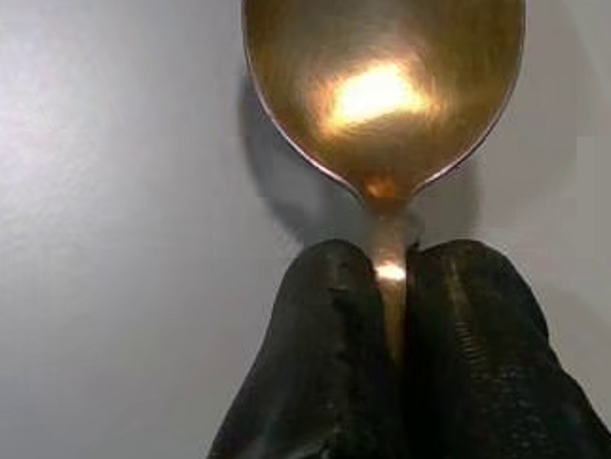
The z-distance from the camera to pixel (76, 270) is 11.6 cm.
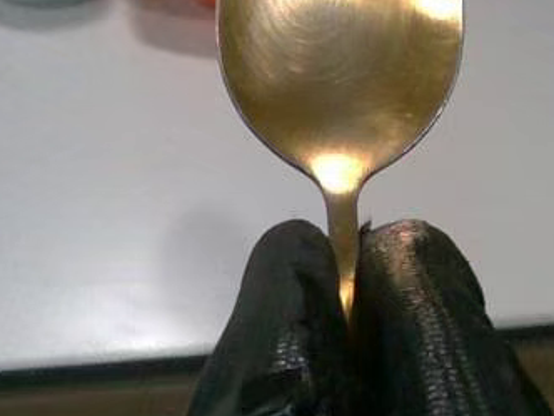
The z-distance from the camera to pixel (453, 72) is 11.9 cm.
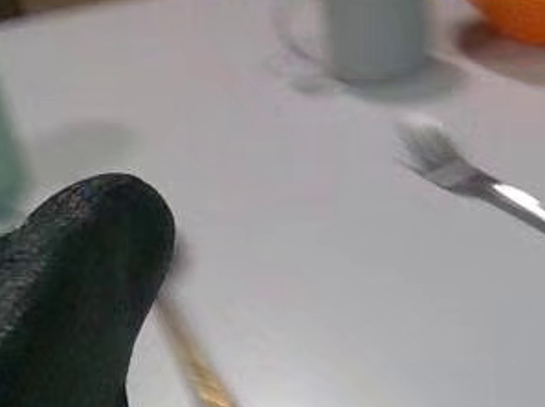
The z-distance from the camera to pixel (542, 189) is 35.4 cm.
